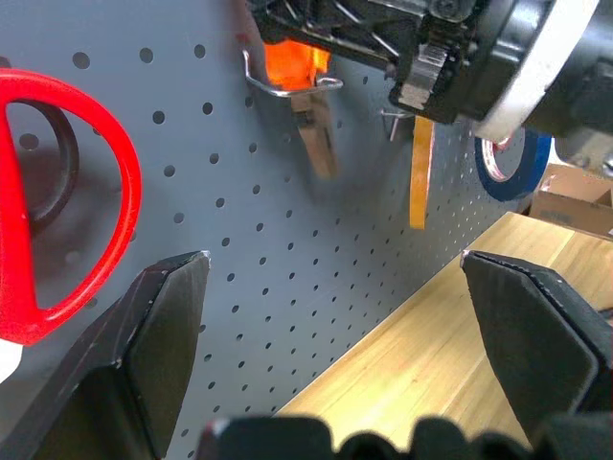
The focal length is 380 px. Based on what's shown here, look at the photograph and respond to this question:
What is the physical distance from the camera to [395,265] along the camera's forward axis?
0.380 meters

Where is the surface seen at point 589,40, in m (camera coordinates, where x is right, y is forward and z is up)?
(0.079, 0.102, 0.053)

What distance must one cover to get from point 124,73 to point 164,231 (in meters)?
0.072

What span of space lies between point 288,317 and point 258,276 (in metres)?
0.055

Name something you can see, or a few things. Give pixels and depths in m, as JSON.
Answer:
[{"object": "metal hook", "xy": [281, 92], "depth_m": 0.171}]

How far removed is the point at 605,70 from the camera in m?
0.103

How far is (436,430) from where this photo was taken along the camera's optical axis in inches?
1.94

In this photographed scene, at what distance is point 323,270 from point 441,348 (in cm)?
16.4

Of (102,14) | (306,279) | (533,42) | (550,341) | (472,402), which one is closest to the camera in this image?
(550,341)

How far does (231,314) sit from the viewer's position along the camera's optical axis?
23.6 centimetres

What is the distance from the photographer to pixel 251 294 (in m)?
0.243

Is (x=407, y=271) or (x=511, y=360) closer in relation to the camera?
(x=511, y=360)

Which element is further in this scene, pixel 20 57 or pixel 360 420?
pixel 360 420

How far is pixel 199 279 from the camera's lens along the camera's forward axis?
100 millimetres

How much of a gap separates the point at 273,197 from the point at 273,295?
0.237ft

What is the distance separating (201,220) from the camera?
7.70 inches

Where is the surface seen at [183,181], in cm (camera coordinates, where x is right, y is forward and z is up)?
(-5.8, 18.0, 2.4)

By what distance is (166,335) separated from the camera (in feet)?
0.244
